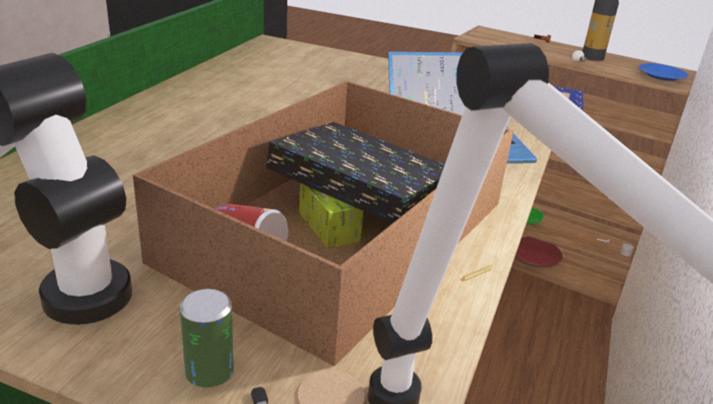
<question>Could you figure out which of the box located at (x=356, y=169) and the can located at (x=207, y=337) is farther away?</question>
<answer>the box</answer>
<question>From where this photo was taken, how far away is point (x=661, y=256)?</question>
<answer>approximately 165.6 centimeters</answer>
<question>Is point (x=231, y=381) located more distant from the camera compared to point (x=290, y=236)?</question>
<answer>no</answer>
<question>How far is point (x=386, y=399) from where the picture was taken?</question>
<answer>approximately 84.7 centimeters</answer>
